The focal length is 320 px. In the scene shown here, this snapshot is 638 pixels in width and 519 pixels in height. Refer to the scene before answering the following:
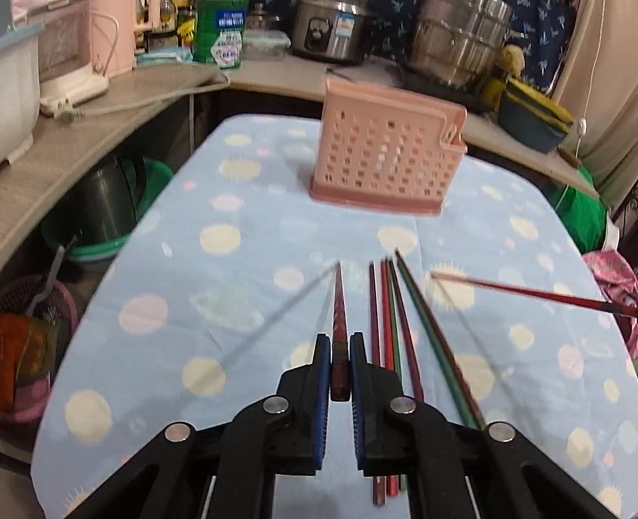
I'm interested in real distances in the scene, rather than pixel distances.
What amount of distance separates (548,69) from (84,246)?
4.901 feet

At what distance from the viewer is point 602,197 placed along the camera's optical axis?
99.4 cm

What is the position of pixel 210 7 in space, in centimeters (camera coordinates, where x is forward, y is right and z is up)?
(51.8, -25.1, 55.4)

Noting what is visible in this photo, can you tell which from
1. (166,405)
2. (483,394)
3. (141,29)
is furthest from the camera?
(141,29)

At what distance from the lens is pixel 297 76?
688 mm

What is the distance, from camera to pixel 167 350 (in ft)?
0.787

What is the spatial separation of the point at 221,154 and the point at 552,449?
22.28 inches

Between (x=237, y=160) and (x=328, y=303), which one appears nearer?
(x=328, y=303)

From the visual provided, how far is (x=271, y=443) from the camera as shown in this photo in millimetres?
67

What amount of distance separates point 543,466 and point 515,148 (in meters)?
0.835

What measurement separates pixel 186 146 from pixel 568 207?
3.754 feet

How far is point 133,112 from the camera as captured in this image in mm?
388

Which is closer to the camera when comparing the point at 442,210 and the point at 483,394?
the point at 483,394

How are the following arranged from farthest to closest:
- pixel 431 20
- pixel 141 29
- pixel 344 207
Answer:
pixel 431 20 > pixel 141 29 > pixel 344 207

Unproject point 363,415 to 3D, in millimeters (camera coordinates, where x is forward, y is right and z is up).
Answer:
(75, 11, -40)

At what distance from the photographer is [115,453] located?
0.170 metres

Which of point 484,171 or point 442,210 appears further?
point 484,171

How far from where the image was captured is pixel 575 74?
75.1 centimetres

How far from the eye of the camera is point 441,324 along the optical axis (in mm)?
299

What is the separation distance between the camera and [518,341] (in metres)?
0.293

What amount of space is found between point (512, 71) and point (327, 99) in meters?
0.861

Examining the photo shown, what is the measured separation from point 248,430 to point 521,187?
69.5cm

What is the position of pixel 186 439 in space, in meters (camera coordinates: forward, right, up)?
(0.060, -0.031, -0.040)
